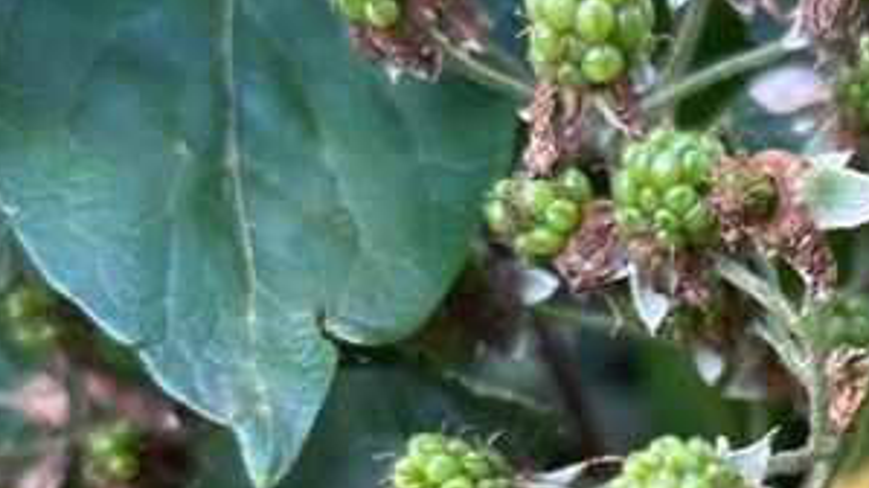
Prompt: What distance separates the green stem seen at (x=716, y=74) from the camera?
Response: Approximately 9.5 in.

